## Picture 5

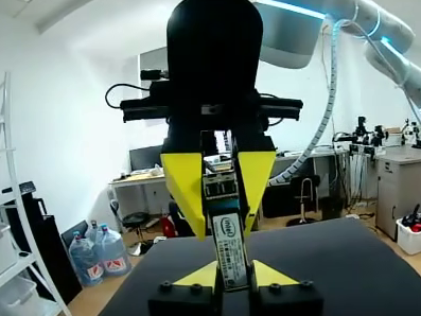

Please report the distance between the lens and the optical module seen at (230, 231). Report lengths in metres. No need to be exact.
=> 0.1 meters.
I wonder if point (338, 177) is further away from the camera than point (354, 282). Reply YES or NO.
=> YES.
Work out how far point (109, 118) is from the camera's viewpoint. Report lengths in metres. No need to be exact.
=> 2.9 meters.
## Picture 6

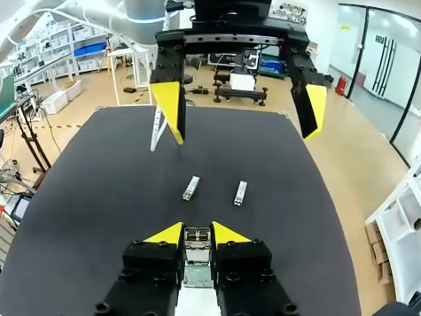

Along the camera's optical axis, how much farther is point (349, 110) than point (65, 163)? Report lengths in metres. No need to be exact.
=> 2.4 meters.
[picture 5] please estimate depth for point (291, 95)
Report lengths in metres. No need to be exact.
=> 2.8 meters.
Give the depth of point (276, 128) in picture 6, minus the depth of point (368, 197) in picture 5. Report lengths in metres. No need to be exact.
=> -1.8 meters.
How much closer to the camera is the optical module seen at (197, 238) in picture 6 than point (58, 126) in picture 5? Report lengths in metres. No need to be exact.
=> 1.9 meters.
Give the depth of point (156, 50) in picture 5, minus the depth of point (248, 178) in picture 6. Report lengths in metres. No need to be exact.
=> 2.8 meters.
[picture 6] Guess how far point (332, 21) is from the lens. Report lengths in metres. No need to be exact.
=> 2.9 meters.
